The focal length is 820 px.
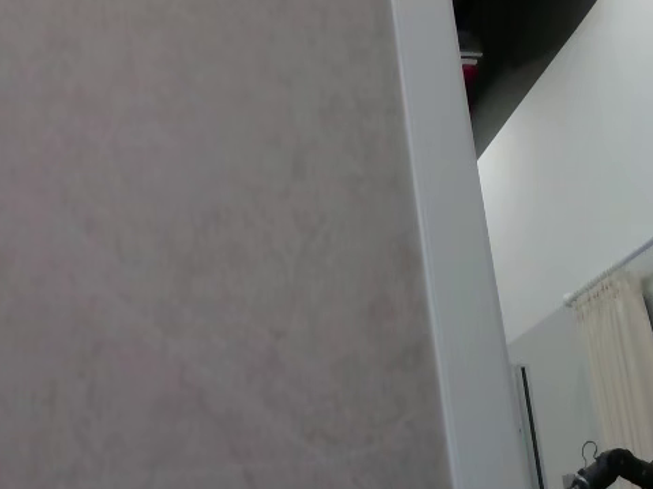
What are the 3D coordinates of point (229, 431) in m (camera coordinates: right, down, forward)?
(-0.073, 0.140, 0.615)

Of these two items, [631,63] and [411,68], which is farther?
[631,63]

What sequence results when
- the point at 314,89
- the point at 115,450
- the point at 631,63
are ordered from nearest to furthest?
the point at 115,450 → the point at 314,89 → the point at 631,63

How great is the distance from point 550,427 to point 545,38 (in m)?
1.997

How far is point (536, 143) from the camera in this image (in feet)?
14.117

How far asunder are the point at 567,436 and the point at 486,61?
2279mm

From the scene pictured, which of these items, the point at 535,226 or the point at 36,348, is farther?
the point at 535,226

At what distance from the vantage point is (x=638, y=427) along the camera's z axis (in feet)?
10.664

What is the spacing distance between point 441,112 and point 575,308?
3130mm

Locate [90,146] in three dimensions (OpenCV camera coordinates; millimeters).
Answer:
(-193, -80, 679)

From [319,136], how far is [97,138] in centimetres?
18.6

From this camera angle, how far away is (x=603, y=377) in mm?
3453

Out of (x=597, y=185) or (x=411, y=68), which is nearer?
(x=411, y=68)

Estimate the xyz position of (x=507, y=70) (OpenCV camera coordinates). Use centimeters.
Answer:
(102.0, -98.2, 472.4)

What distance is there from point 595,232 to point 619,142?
1.311 feet

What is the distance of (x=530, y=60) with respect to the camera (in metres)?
4.502

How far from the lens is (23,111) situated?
0.683 metres

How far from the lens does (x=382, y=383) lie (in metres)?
0.650

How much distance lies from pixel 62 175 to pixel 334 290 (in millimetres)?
239

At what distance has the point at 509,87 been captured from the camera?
15.409 feet

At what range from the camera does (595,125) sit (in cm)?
381.8

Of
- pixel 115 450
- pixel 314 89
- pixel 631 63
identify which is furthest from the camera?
pixel 631 63

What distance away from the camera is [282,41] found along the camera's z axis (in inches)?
29.45
